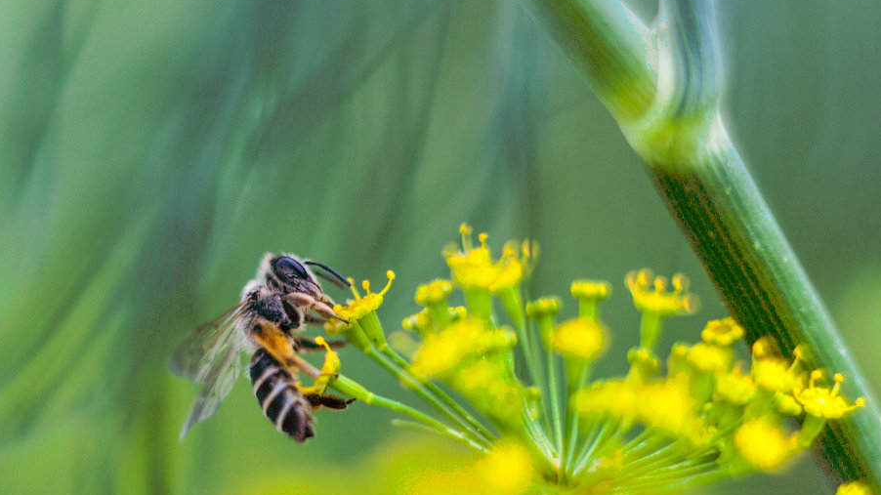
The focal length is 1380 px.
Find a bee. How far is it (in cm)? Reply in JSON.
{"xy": [265, 343], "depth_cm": 7.3}
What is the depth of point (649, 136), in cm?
4.7
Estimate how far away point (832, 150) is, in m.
0.065
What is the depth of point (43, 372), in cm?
5.4
